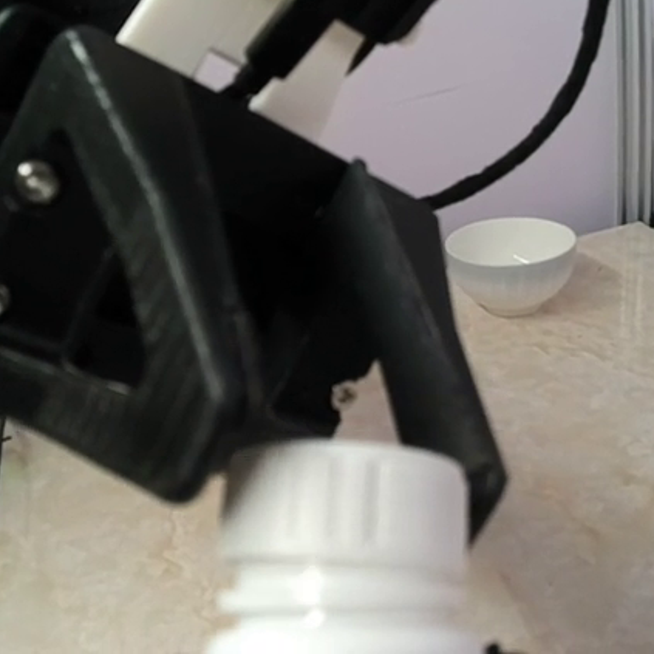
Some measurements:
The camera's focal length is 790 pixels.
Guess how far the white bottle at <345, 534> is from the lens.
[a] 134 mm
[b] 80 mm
b
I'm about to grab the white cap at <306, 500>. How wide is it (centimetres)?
1.3 cm
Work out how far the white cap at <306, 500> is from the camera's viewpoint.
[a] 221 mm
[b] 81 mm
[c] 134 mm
b
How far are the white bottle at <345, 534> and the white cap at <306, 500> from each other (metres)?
0.005 m
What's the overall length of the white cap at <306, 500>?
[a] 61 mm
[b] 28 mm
b
